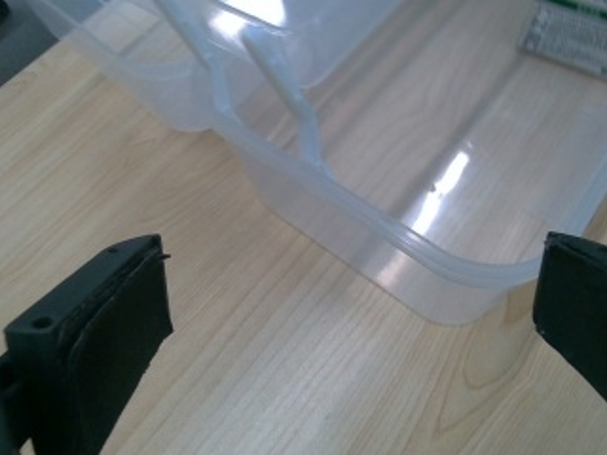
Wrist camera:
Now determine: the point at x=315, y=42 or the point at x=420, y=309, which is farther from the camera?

The point at x=315, y=42.

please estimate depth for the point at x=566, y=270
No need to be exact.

About 9 cm.

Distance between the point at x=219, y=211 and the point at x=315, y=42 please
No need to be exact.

About 18 cm.

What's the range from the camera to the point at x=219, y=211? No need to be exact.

About 29 cm.

